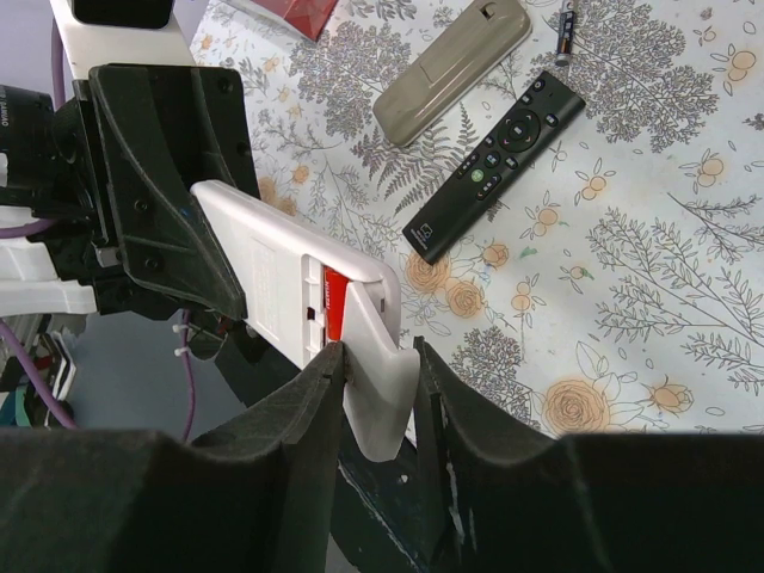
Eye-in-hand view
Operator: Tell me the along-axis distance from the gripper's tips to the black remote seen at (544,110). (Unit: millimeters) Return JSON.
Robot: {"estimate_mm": 209}
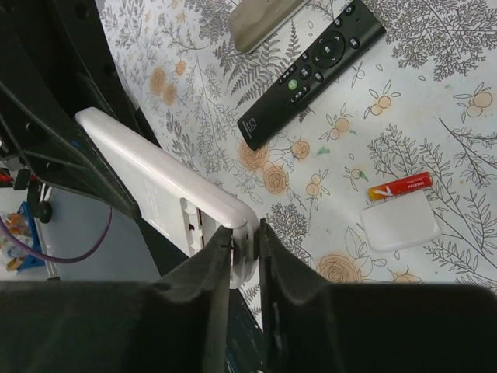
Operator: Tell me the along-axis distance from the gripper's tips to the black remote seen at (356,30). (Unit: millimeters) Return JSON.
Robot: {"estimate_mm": 162}
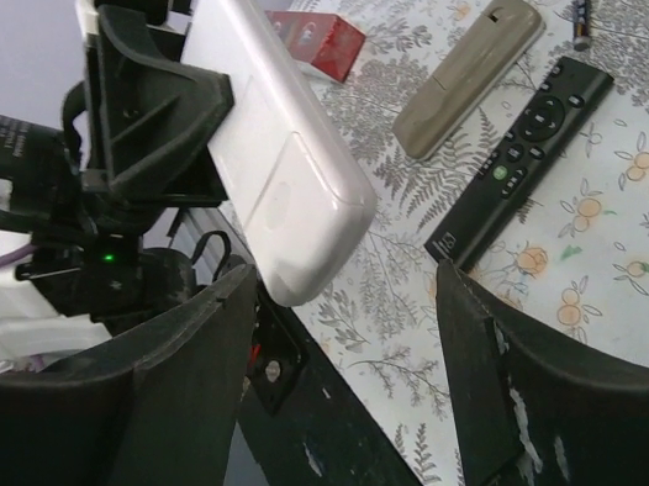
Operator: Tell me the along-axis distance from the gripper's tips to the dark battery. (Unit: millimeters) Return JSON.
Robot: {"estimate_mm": 214}
